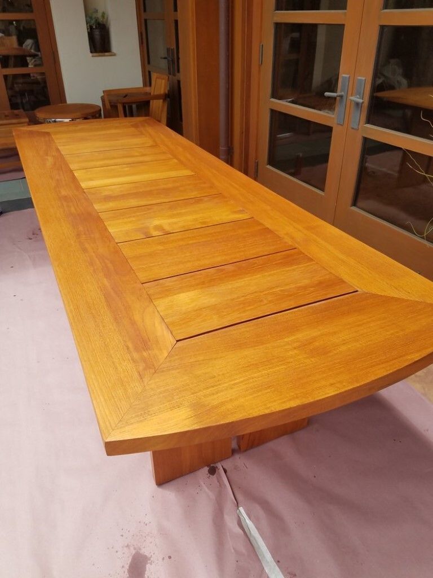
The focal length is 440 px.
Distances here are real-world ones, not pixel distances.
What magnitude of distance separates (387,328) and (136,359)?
0.50 meters

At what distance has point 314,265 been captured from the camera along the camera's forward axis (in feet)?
3.70

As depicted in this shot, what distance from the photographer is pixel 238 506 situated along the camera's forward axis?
1.27 m

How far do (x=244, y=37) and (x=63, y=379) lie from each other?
262 centimetres

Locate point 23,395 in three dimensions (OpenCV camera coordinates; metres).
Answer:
(-0.73, 0.40, 1.65)

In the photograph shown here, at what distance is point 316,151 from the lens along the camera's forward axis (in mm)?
2807

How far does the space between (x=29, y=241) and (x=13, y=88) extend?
336 centimetres

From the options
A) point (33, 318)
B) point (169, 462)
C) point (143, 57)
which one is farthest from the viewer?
point (143, 57)

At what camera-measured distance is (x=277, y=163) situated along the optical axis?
3.23m

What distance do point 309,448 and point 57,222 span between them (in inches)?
43.1

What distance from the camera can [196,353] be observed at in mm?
828

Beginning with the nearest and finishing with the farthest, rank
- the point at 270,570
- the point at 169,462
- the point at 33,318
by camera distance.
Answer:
the point at 270,570 → the point at 169,462 → the point at 33,318

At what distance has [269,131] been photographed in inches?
125

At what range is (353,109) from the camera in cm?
240

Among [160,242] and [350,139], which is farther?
[350,139]

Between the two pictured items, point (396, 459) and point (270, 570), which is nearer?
point (270, 570)

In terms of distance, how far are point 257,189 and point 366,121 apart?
112 cm

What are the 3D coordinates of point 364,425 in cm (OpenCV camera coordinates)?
(52, 48, 153)

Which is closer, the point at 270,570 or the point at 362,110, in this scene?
the point at 270,570

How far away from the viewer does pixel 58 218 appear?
4.59 feet

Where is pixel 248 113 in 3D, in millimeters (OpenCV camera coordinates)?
(245, -1323, 3312)

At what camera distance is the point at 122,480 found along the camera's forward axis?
134cm

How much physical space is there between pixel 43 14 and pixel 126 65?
3.34ft
